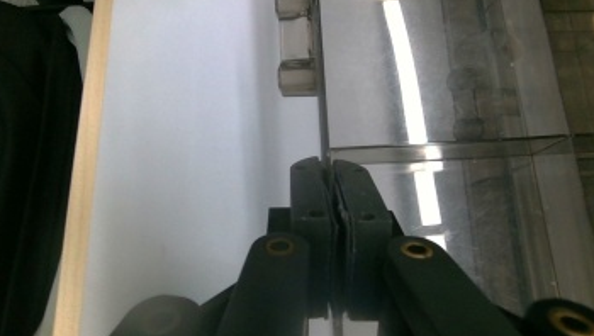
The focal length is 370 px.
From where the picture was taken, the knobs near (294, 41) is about 14.7 cm away.
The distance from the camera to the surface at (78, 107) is 30.3 cm.
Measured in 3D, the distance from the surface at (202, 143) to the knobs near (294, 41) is 7.5 cm.
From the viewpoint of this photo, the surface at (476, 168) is 18.4 cm away.
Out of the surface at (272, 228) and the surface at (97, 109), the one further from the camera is the surface at (97, 109).
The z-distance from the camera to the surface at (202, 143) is 19.0 cm.
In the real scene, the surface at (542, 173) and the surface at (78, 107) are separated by 33.0 cm, point to point.
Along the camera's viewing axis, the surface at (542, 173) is 18.5 cm out.
